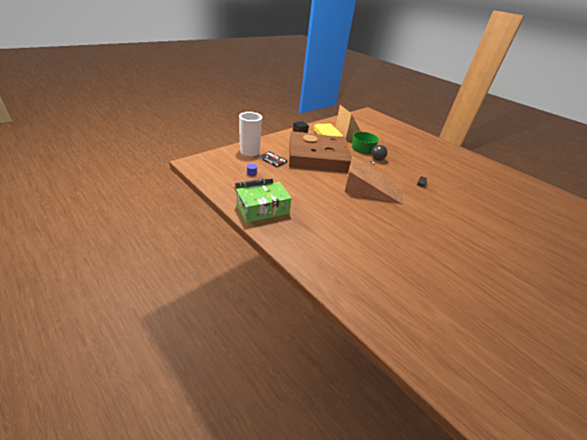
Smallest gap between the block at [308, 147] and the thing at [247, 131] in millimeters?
Roughly 102 mm.
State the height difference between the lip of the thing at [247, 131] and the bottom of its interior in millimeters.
Roughly 121 mm.
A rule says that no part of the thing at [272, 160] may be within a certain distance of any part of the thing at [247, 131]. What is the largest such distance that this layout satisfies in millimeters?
Roughly 20 mm.
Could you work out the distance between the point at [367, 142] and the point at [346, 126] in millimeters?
Roughly 106 mm.
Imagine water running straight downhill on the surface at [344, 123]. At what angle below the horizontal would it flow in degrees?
Roughly 89 deg.
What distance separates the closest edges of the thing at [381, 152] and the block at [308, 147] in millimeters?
Roughly 90 mm.
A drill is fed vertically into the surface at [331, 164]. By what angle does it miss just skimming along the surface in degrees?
Roughly 1 deg.
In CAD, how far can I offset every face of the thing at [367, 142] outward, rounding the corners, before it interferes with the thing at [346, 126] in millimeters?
Roughly 22 mm.
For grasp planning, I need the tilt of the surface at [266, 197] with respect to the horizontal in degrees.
Roughly 1 deg.
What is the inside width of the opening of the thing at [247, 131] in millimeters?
Roughly 64 mm.
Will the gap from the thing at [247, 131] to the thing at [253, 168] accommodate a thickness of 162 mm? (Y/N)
N.
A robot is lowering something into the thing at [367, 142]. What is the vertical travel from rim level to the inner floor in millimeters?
Roughly 47 mm.
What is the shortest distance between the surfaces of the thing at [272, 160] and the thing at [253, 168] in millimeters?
Roughly 70 mm.
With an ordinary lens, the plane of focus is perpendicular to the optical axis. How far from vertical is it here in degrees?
Roughly 39 deg.
